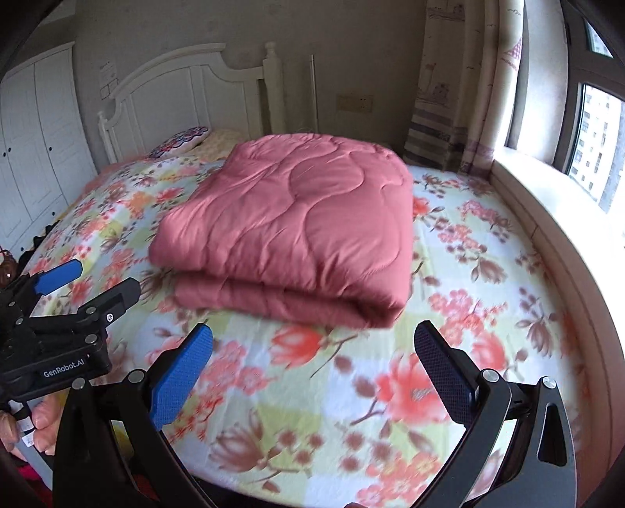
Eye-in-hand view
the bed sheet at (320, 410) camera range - 175 mm
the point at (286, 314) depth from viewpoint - 217 mm
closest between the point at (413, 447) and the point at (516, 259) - the point at (413, 447)
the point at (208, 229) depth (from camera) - 201 mm
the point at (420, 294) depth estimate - 255 mm
